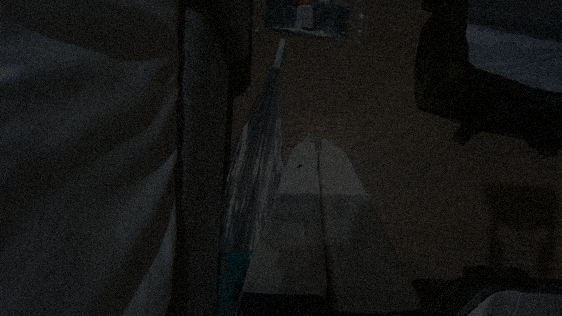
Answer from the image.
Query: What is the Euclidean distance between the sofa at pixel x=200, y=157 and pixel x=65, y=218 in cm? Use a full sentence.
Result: The sofa at pixel x=200, y=157 and pixel x=65, y=218 sit about 23.4cm from each other.
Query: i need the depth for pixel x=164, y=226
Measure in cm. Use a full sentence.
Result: The depth of pixel x=164, y=226 is 29.9cm.
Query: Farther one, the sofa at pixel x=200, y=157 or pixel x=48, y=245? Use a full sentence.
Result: Of the sofa at pixel x=200, y=157 and pixel x=48, y=245, the more remote from the camera is the sofa at pixel x=200, y=157.
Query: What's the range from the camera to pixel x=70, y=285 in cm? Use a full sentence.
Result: The image puts pixel x=70, y=285 at a depth of 18.0cm.
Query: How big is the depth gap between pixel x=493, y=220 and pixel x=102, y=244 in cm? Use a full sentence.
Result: Along the optical axis, pixel x=493, y=220 is offset behind pixel x=102, y=244 by 44.1cm.
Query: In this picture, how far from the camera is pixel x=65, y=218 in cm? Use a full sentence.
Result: The z-distance from the camera to pixel x=65, y=218 is 18.1cm.
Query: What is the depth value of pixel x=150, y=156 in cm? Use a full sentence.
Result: Pixel x=150, y=156 lies at roughly 28.0cm from the camera.
